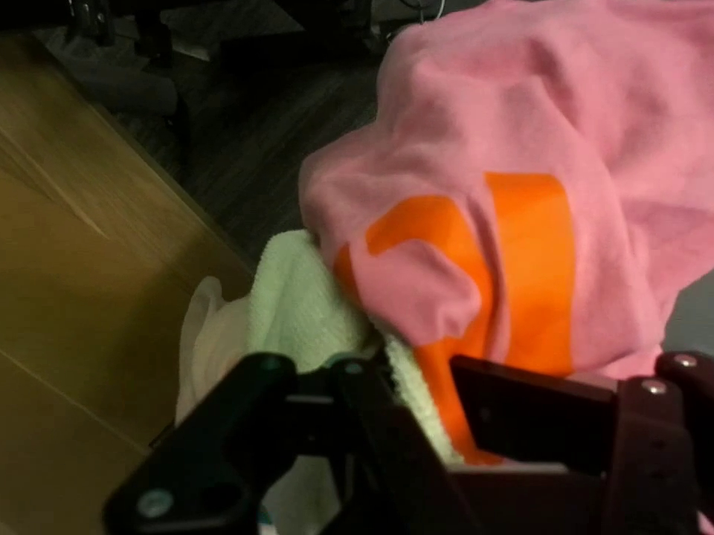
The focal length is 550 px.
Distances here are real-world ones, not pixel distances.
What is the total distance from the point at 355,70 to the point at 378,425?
1245 mm

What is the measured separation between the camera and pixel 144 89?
115.3 centimetres

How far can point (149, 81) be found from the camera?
1.175 metres

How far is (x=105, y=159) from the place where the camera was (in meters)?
0.636

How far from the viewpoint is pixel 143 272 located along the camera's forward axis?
64.4 centimetres

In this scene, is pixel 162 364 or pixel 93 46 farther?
pixel 93 46

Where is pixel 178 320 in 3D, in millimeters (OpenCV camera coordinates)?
(-204, 61, 610)

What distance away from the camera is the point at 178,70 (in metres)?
1.312

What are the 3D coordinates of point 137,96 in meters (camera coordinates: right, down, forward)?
(-0.470, -0.365, 1.137)

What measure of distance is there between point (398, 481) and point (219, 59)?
4.463 feet

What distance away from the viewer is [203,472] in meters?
0.090

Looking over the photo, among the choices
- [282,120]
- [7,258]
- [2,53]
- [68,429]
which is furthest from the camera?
[282,120]

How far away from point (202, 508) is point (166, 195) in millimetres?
600

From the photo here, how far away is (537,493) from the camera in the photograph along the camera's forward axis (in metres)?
0.091

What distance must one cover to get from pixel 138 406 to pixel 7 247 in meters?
0.230

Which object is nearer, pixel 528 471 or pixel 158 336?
pixel 528 471

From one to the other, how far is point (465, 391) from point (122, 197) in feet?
2.003

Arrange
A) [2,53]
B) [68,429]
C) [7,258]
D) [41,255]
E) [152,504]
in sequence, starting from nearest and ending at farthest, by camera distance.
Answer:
[152,504], [68,429], [7,258], [41,255], [2,53]

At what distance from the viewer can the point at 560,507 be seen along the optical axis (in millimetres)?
85

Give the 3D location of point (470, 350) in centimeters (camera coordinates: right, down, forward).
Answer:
(2.9, 2.2, 14.5)

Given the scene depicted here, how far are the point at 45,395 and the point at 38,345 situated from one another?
5.5 cm

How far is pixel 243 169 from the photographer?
1.344 meters

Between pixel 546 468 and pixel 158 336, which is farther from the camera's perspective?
pixel 158 336
